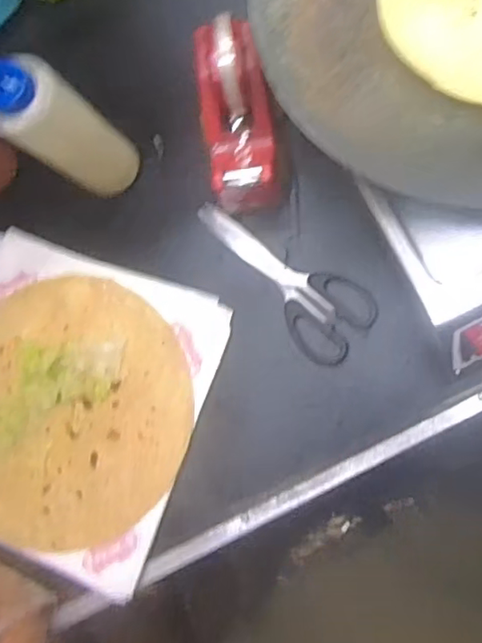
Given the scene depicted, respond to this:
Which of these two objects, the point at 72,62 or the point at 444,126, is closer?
the point at 444,126

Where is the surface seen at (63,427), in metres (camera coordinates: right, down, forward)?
(-0.165, 0.095, 0.608)

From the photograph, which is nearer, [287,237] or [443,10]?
[443,10]

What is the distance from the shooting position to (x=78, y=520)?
59.4 centimetres

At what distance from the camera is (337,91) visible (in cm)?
41.5

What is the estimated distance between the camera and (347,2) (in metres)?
0.417

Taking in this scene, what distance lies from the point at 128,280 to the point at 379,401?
0.269 m

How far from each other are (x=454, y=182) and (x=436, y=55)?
9.7cm

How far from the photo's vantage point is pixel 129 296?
1.950ft

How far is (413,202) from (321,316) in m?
0.175

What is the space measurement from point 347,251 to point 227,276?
0.119m

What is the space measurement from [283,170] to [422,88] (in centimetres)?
19.1

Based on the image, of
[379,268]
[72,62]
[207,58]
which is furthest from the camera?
[72,62]

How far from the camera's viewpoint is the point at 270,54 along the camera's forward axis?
415 mm

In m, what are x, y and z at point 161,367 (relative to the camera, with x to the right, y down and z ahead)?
(-0.073, 0.039, 0.593)

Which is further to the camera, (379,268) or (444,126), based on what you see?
(379,268)

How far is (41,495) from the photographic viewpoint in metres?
0.604

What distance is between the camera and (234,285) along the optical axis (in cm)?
57.7

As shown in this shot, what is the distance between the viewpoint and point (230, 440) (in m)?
0.579

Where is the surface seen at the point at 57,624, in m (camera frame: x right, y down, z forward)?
(-0.153, 0.254, 0.572)

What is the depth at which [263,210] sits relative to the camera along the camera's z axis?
22.76 inches

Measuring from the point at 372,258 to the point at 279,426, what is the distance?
0.183 metres

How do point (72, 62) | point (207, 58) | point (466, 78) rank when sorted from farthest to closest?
point (72, 62)
point (207, 58)
point (466, 78)
